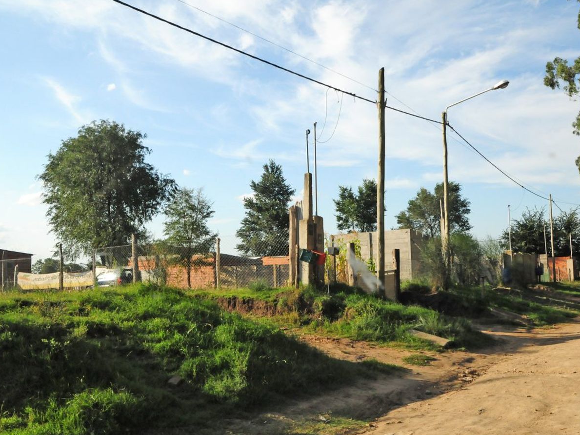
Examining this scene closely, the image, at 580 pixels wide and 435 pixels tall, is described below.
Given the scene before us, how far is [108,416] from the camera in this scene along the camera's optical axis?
17.4 feet

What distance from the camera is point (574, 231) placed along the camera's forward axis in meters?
54.4

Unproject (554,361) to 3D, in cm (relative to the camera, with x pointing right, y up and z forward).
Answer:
(480, -260, 980)

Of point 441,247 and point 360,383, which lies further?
point 441,247

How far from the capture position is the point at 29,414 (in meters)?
5.12

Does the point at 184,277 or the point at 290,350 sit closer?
the point at 290,350

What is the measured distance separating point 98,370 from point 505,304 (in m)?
16.3

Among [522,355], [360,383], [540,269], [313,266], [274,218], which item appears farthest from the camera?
[274,218]

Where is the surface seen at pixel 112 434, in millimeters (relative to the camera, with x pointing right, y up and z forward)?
(-1745, -2137, 5211)

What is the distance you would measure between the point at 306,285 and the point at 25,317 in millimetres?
7566

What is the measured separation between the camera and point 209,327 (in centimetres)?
833

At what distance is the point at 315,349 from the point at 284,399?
201cm

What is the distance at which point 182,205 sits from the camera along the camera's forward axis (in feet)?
88.1

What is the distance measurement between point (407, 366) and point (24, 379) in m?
6.33

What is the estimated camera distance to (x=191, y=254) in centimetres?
1679

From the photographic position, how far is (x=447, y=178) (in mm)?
19938

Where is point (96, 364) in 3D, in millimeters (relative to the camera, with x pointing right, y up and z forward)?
(-2269, -1722, 6200)

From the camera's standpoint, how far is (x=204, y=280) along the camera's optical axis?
16741 millimetres

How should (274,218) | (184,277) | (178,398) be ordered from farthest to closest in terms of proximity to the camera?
(274,218) > (184,277) > (178,398)

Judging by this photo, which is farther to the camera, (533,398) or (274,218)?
(274,218)

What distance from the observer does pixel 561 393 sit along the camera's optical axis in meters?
7.14

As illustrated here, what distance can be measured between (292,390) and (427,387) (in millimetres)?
2277

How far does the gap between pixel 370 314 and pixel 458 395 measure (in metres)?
4.73
